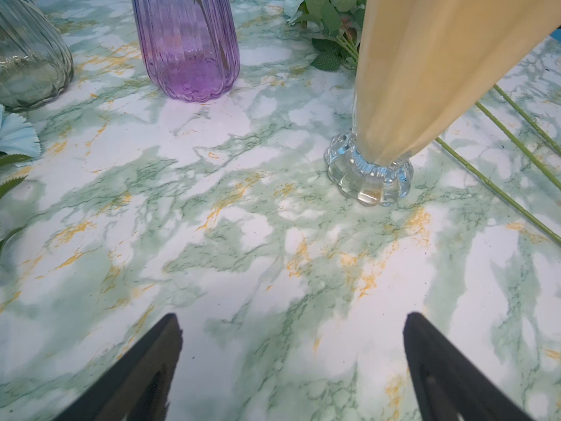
Which side edge of the image is the vase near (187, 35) not close to, left or right? Right.
Pulling the vase to centre it in the picture: is the leading edge its left or right side? Right.
